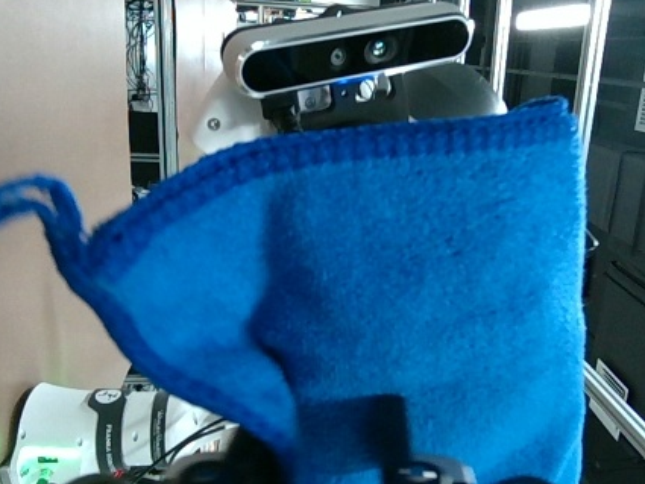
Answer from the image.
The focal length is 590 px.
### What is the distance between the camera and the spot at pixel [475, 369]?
Somewhere near 132 millimeters.

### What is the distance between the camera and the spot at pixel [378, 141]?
Somewhere near 113 millimeters.

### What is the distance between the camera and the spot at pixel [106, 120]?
Somewhere near 1214 millimeters.

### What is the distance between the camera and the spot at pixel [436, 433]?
Somewhere near 135 millimeters.

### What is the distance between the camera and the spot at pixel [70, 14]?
Somewhere near 1017 millimeters.

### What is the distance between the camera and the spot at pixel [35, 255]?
Somewhere near 913 millimeters.

